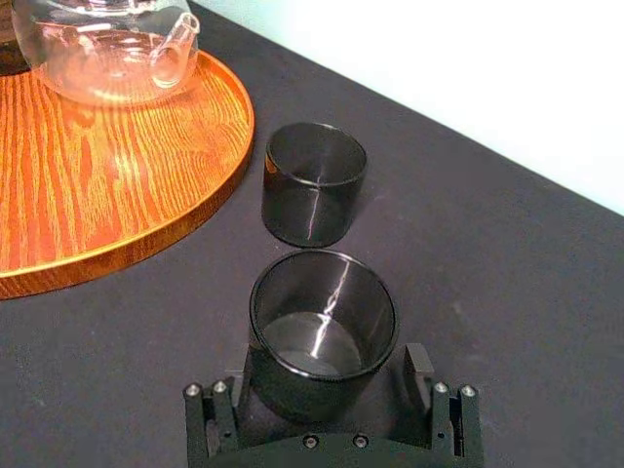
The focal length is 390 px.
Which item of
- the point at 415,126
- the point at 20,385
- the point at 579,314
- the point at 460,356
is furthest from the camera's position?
the point at 415,126

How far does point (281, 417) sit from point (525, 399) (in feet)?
0.45

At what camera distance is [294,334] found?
8.48 inches

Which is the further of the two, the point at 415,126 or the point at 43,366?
the point at 415,126

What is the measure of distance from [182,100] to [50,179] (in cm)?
14.1

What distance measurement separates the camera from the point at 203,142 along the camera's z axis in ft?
1.05

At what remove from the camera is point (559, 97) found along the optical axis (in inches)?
13.18

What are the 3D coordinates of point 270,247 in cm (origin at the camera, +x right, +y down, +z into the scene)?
(-2.9, 0.5, 26.1)

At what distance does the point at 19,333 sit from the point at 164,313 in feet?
0.23

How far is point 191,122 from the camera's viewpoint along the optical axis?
1.109 feet

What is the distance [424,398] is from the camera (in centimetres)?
15.3

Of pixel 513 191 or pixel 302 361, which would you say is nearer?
pixel 302 361

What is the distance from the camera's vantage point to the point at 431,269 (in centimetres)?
26.7

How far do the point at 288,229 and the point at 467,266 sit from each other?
131 millimetres

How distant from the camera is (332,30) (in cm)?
43.2

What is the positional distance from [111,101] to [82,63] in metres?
0.03

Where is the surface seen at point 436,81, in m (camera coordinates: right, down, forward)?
(0.126, -0.163, 0.393)

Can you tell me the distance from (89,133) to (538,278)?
36.6 cm

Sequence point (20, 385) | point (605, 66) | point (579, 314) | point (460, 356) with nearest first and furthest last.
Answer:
1. point (20, 385)
2. point (460, 356)
3. point (579, 314)
4. point (605, 66)

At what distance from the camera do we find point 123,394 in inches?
7.32

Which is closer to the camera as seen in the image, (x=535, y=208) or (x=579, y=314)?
(x=579, y=314)

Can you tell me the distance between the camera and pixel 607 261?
0.30 m

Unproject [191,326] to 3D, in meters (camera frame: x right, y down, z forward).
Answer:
(-0.069, 0.048, 0.215)
